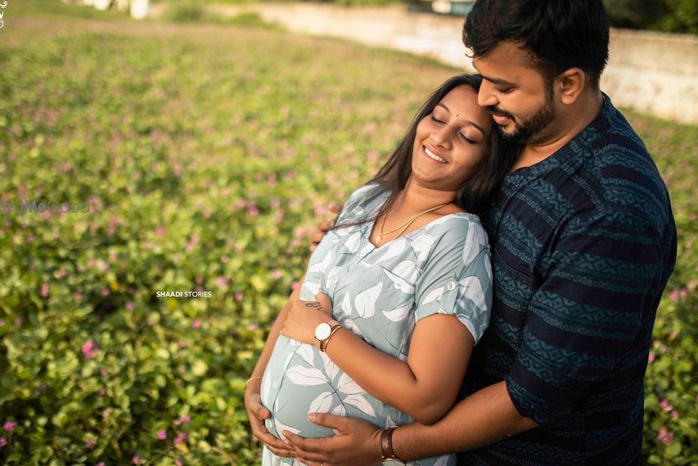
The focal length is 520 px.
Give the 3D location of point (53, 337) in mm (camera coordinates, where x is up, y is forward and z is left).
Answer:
(-584, 2899, 1661)

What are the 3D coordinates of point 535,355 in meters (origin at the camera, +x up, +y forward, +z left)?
(-0.28, 1.20, -0.42)

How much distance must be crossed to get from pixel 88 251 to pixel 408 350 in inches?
119

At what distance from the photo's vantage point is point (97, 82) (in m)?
9.54

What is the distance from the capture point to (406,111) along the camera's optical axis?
29.8 feet

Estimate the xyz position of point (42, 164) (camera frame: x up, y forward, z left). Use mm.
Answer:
(708, 5287, 3154)

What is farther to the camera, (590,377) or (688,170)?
(688,170)

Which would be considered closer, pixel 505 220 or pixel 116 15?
pixel 505 220

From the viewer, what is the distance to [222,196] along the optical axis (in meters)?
4.85

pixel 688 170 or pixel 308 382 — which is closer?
pixel 308 382

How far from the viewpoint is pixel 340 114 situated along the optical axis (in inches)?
342

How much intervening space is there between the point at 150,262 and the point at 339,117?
5.42 meters

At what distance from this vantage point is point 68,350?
9.28 feet

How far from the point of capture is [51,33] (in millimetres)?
15016

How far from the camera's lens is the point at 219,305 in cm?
338

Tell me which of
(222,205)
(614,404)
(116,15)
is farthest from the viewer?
(116,15)

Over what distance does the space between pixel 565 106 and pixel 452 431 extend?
2.85 feet

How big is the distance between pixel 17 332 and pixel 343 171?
3641 mm

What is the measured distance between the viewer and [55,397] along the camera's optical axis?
2555 mm

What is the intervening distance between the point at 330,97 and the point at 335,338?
30.0 feet

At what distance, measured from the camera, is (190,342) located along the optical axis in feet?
9.84

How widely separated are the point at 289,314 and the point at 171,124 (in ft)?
21.2

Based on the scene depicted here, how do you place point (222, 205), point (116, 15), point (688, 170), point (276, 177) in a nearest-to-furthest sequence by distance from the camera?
point (222, 205) → point (276, 177) → point (688, 170) → point (116, 15)
